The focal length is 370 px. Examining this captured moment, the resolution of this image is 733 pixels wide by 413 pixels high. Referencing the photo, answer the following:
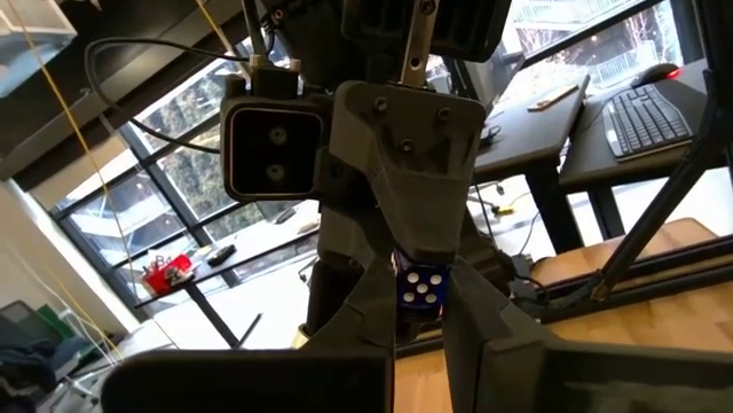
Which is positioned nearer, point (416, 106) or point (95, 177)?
point (416, 106)

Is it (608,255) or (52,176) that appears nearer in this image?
(608,255)

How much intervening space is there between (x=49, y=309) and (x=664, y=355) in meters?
5.65

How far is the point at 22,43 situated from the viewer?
114.52 inches

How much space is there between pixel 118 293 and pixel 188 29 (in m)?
3.32

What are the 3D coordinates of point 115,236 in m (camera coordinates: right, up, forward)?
(-2.988, -0.306, 4.313)

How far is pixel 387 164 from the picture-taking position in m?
0.15

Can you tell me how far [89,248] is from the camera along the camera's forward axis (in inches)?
172.30

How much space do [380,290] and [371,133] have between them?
0.302 ft

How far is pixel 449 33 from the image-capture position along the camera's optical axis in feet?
0.55

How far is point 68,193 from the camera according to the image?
13.135 ft

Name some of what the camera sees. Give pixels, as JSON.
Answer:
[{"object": "small blue die", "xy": [420, 287]}]

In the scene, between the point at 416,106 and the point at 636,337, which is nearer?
the point at 416,106

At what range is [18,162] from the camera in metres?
3.73

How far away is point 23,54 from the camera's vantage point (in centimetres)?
301.8

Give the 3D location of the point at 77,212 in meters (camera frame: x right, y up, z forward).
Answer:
(-3.384, -0.024, 4.245)

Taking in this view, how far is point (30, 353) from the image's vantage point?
3.77 m

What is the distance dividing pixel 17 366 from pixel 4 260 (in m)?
1.23
